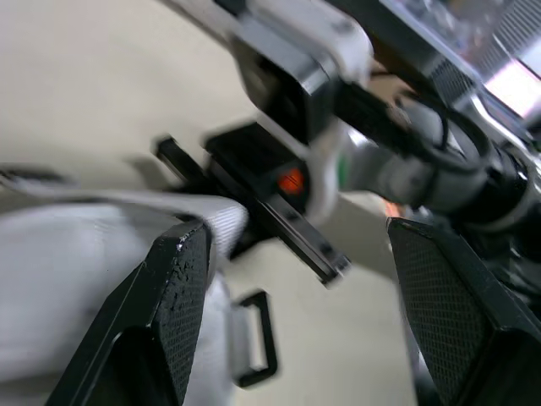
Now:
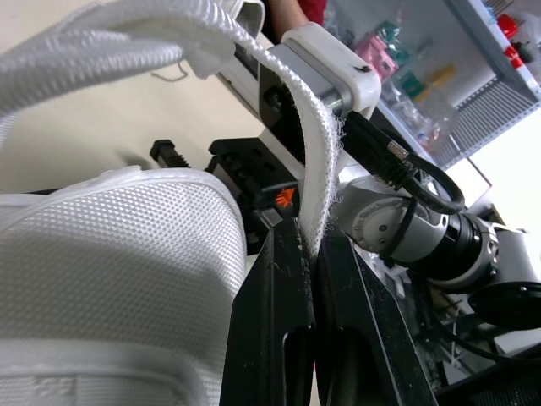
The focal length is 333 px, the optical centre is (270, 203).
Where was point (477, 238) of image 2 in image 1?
[522, 174]
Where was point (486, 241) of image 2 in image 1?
[532, 177]
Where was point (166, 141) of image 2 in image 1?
[166, 136]
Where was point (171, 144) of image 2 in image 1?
[171, 139]
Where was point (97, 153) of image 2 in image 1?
[102, 164]
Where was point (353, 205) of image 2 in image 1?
[374, 167]
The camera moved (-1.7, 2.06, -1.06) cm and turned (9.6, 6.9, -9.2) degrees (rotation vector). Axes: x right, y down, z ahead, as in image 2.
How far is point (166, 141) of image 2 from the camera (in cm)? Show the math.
Match in image 1: (166, 136)
Lens distortion: small
With the camera's turn undone = (166, 136) rotated by (-9.6, -6.9, 9.2) degrees = (131, 172)
Parallax in x = 131 − 166 = -35 px
Pixels from centre = 131 − 270 = -139 px
Depth = (focal length × move right − pixels from centre × move ahead) ÷ parallax = (333 × (-1.7) − (-139) × (-1.06)) ÷ (-35) = (-566.1 − 147.34) ÷ (-35) = -713.44 ÷ (-35) = 20.4 cm
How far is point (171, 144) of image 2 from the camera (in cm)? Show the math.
Match in image 1: (171, 139)
Lens distortion: small
With the camera's turn undone = (171, 139) rotated by (-9.6, -6.9, 9.2) degrees = (136, 175)
Parallax in x = 136 − 171 = -35 px
Pixels from centre = 136 − 270 = -134 px
Depth = (focal length × move right − pixels from centre × move ahead) ÷ parallax = (333 × (-1.7) − (-134) × (-1.06)) ÷ (-35) = (-566.1 − 142.04) ÷ (-35) = -708.14 ÷ (-35) = 20.2 cm
